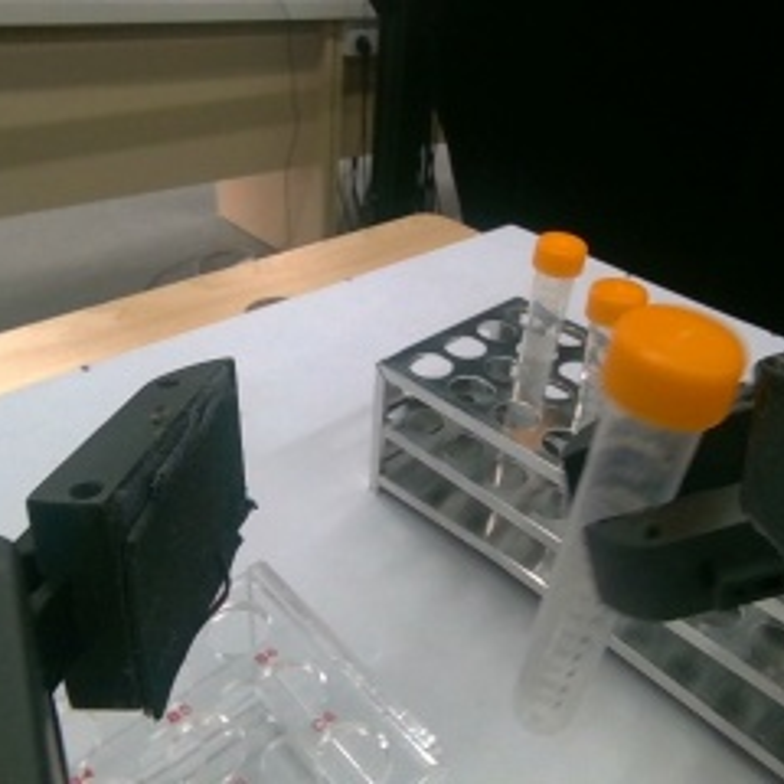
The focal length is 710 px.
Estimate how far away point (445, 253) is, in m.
0.586
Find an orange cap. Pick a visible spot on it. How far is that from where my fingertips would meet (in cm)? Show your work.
Where the fingertips would meet: pixel (484, 404), depth: about 11.2 cm
Orange cap: pixel (674, 360), depth: about 10.4 cm
Forward = object depth - fingertip depth = 10.4 - 11.2 = -0.8 cm
Right of the fingertips: about 2.7 cm
Down from the fingertips: about -0.6 cm
Total distance = sqrt(forward^2 + right^2 + down^2) = sqrt((-0.8)^2 + 2.7^2 + (-0.6)^2) = 2.9 cm
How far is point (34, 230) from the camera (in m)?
2.148
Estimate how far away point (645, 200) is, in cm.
118.0
